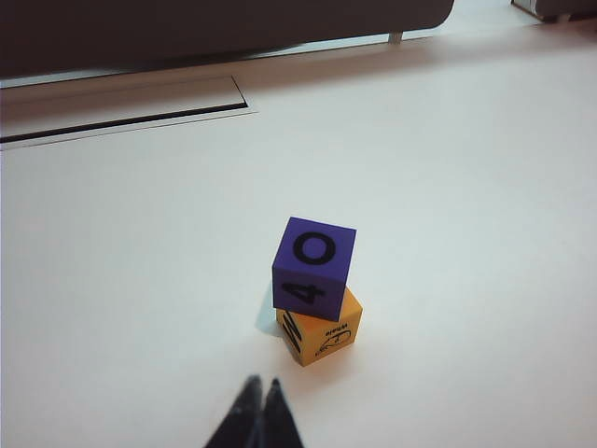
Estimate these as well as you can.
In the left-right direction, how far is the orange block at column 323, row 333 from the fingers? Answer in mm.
20 mm to the right
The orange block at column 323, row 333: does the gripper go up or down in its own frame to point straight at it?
Down
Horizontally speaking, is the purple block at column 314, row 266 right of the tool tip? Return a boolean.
True
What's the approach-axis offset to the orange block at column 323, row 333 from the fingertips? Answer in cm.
17.6 cm
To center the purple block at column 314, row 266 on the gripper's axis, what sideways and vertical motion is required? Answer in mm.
13 mm to the right / 84 mm down
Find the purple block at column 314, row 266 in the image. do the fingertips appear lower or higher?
Lower
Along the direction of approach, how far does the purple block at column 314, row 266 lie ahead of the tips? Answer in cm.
17.3 cm
